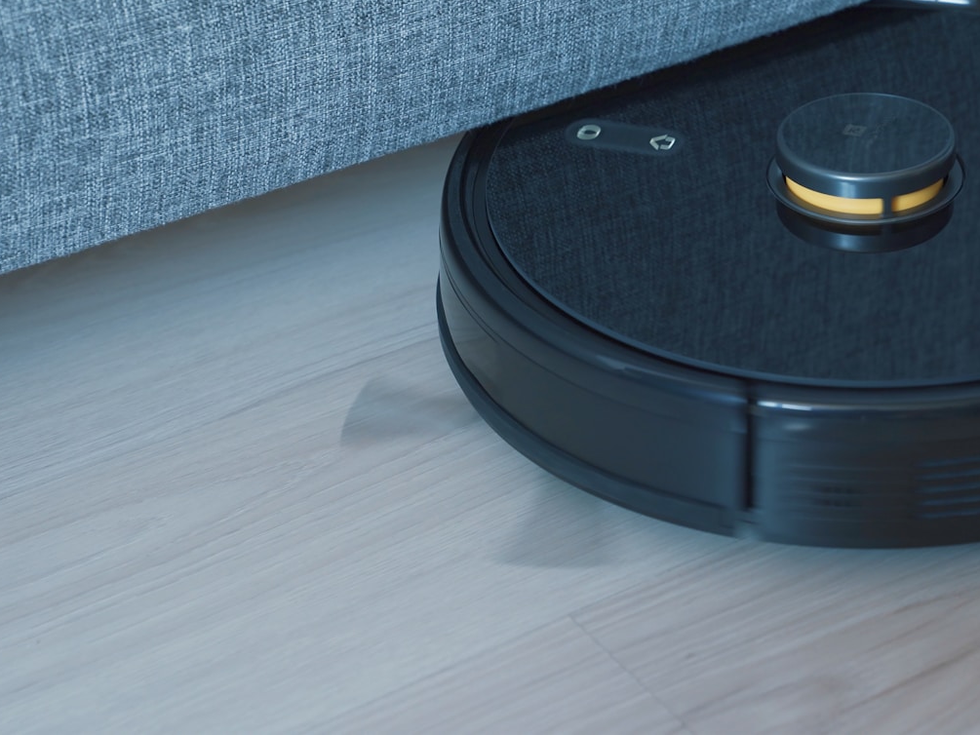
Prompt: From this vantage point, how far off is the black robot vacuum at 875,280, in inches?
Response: Approximately 35.3 in.

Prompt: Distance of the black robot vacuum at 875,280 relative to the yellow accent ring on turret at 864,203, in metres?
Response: Approximately 0.042 m.

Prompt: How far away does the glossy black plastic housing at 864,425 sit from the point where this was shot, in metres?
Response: Approximately 0.832 m.

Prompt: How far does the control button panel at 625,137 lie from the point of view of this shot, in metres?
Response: Approximately 1.006 m.

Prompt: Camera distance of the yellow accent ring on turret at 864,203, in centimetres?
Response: Approximately 92.4 cm.

